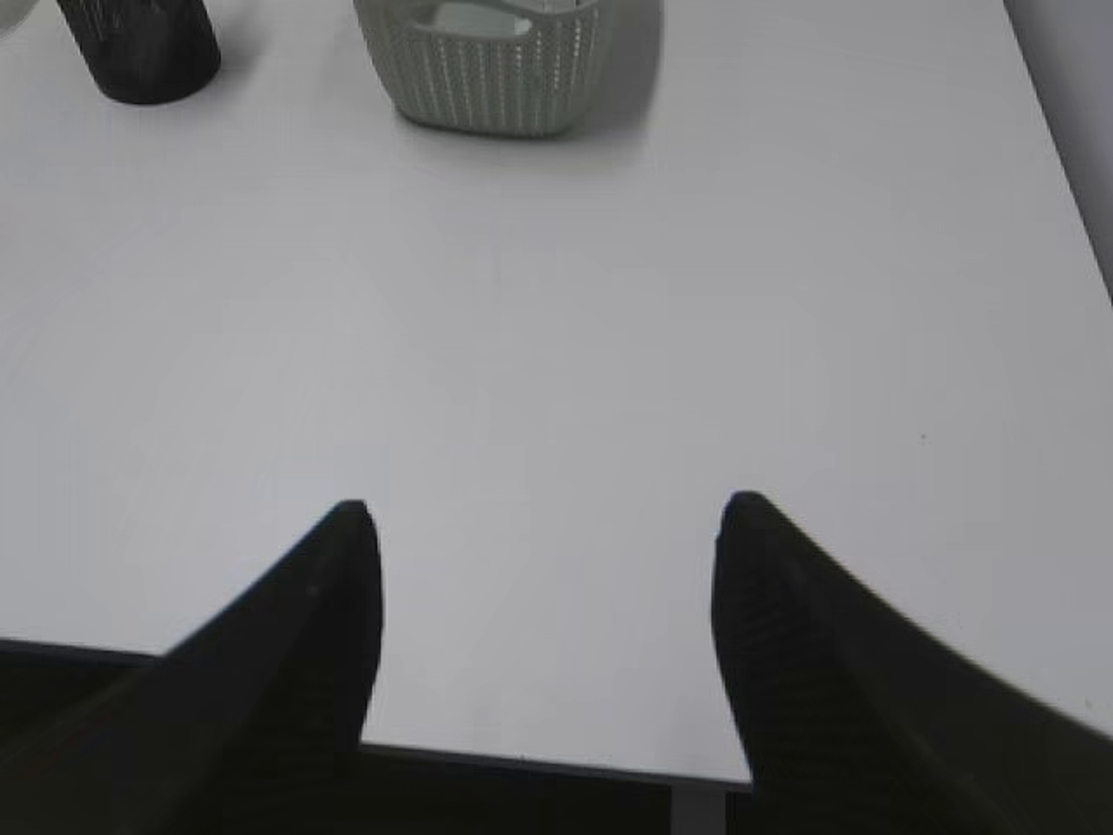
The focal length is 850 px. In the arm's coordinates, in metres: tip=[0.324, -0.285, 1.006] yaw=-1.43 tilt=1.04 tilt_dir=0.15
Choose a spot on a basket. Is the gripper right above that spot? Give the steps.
Basket: at (458, 73)
Where the gripper would land: (552, 821)
Error right in the image ≈ -0.048 m
Error up in the image ≈ 0.362 m
Image right, in the arm's axes = (cos(yaw), sin(yaw)) = (cos(-1.43), sin(-1.43)) = (0.140, -0.990)
Image up, in the arm's axes = (-sin(yaw), cos(yaw)) = (0.990, 0.140)
Move = error right × image right + error up × image up = -0.048 × (0.140, -0.990) + 0.362 × (0.990, 0.140) = (0.352, 0.098) m
Goal = tip + move = (0.324, -0.285) + (0.352, 0.098) = (0.676, -0.187) m
Distance to move = √(0.352² + 0.098²) = 0.365 m
Lined up (within 0.02 m)? 0.365 ≥ 0.02, so no
